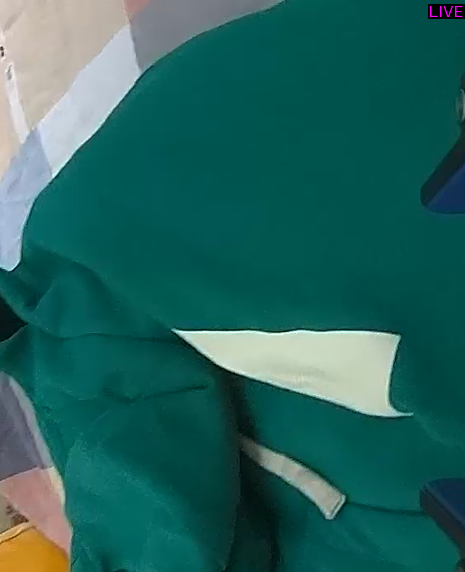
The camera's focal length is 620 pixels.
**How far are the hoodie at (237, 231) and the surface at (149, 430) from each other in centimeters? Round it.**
About 13 cm.

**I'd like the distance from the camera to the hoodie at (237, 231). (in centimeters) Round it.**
Close to 26 cm.

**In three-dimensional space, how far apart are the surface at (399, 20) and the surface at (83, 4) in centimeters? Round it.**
Approximately 30 cm.

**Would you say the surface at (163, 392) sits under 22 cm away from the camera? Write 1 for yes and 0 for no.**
0

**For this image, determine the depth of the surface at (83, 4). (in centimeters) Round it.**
I'd estimate 42 cm.

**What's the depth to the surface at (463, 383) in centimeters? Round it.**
About 19 cm from the camera.

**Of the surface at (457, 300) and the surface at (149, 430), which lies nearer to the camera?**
Pretty sure it's the surface at (457, 300).

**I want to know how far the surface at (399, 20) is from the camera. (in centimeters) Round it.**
Looks like 19 cm.

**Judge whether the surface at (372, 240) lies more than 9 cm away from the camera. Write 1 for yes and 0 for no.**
1

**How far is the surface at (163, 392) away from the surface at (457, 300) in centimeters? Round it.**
Roughly 18 cm.

